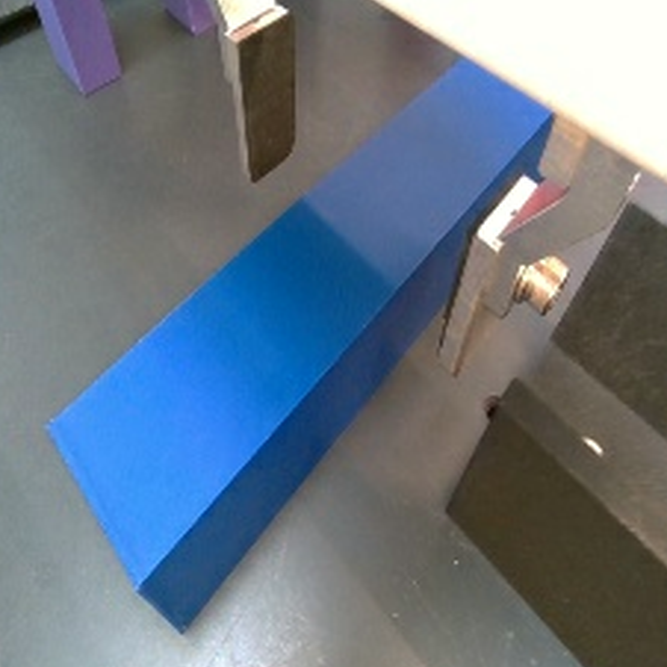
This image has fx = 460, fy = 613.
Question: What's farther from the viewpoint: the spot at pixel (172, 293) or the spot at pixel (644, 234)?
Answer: The spot at pixel (172, 293).

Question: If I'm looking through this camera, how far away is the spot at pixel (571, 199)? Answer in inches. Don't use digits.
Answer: Four inches.

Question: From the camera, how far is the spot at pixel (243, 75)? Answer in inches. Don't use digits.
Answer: Five inches.

